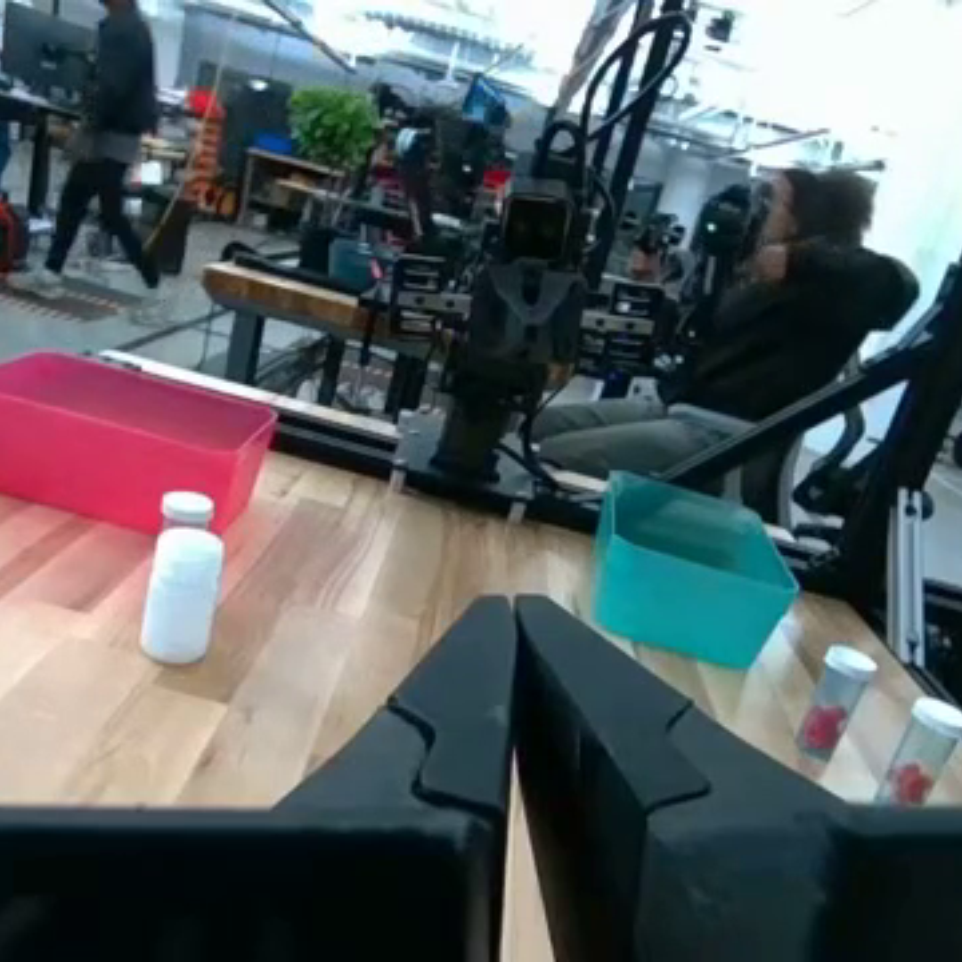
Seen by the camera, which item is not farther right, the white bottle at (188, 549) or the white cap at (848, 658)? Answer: The white bottle.
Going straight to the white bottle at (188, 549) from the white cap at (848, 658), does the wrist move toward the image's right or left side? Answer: Left.
